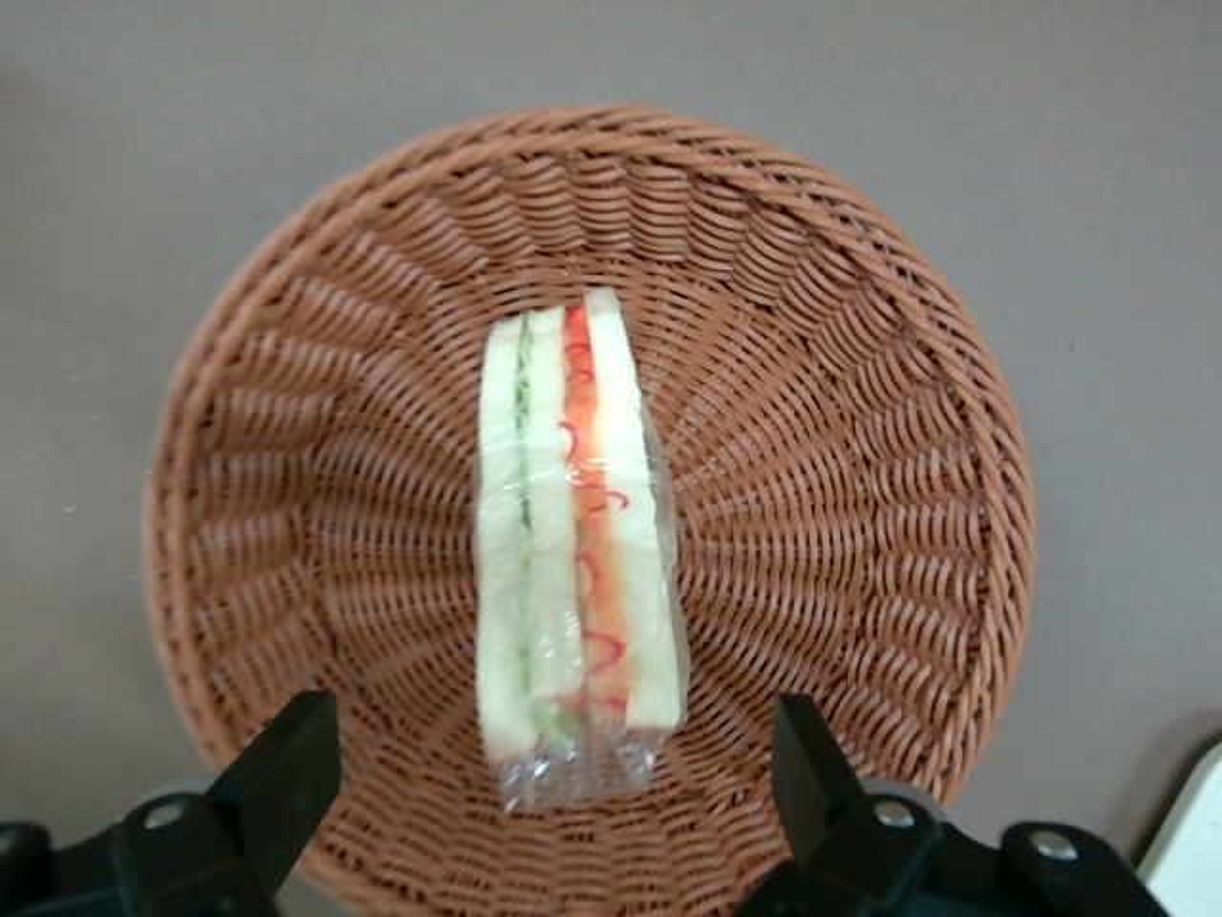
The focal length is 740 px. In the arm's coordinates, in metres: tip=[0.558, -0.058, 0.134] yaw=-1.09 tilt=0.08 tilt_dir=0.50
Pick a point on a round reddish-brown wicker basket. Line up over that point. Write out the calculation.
Round reddish-brown wicker basket: at (821, 381)
Going straight down, the gripper lands at: (563, 690)
Offset right in the image ~ 0.090 m
Offset up in the image ~ 0.075 m
Image right, in the arm's axes = (cos(yaw), sin(yaw)) = (cos(-1.09), sin(-1.09)) = (0.462, -0.887)
Image up, in the arm's axes = (-sin(yaw), cos(yaw)) = (0.887, 0.462)
Move = offset right * image right + offset up * image up = 0.090 * (0.462, -0.887) + 0.075 * (0.887, 0.462) = (0.108, -0.045) m
Target = tip + move = (0.558, -0.058) + (0.108, -0.045) = (0.666, -0.103) m
Length of the move = sqrt(0.108**2 + (-0.045)**2) = 0.117 m
Lined up already (within 0.02 m)? 0.117 >= 0.02, so no
